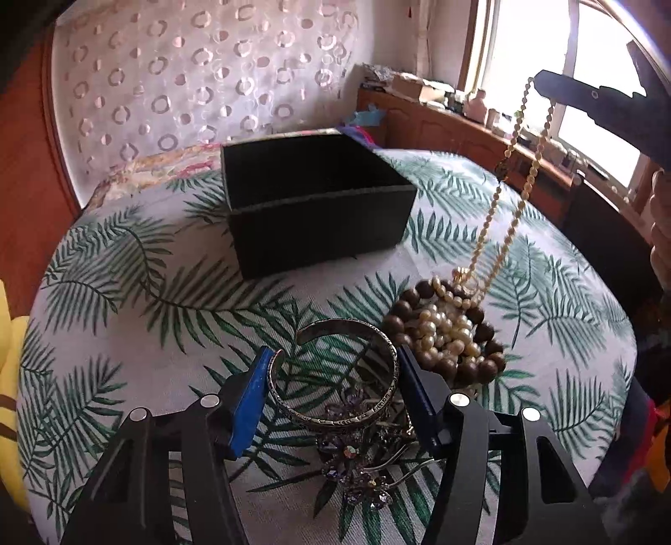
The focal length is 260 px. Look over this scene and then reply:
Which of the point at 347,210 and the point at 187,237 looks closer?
the point at 347,210

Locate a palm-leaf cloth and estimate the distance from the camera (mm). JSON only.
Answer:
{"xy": [139, 294], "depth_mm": 153}

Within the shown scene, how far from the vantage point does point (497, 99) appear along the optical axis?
3.663 ft

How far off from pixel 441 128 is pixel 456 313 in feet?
5.271

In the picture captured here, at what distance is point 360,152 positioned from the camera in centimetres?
21.8

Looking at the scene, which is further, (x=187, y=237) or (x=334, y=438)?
(x=187, y=237)

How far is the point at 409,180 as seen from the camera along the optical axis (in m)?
0.171

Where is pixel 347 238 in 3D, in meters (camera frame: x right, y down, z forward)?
(0.009, -0.033, 0.177)

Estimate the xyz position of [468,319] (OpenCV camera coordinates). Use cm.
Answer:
(8.7, 2.2, 15.3)

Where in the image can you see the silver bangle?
(336, 373)

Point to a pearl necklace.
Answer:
[518,214]

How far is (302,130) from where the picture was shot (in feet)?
6.123

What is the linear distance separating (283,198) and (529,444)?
256mm

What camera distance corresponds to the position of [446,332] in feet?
0.451

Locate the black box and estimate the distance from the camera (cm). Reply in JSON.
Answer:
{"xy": [319, 206], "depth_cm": 14.6}

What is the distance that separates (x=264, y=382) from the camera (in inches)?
3.83

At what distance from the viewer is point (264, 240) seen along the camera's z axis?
14.9 centimetres

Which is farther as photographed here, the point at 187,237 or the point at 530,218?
the point at 530,218

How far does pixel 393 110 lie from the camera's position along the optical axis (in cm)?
154.8

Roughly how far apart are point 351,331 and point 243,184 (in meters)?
0.178

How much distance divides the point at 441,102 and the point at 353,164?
5.771ft

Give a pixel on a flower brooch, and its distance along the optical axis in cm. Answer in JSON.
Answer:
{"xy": [357, 457], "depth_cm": 9.5}
